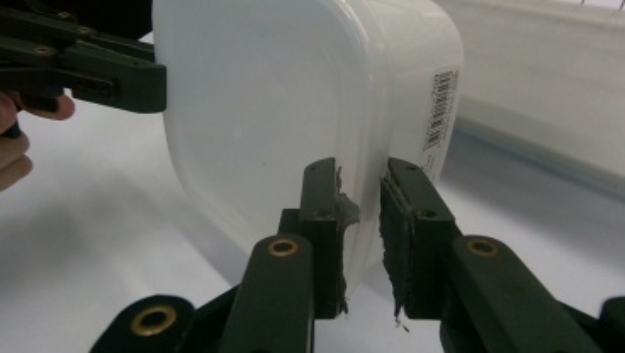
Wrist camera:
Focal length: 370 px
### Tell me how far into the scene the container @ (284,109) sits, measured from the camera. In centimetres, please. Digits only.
13.1

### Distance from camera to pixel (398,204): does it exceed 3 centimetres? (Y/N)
Y.

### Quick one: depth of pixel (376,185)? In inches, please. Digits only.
4.2

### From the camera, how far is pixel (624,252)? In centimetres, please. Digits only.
17.6

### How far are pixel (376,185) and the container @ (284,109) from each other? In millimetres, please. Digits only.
46

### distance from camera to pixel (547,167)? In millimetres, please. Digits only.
214

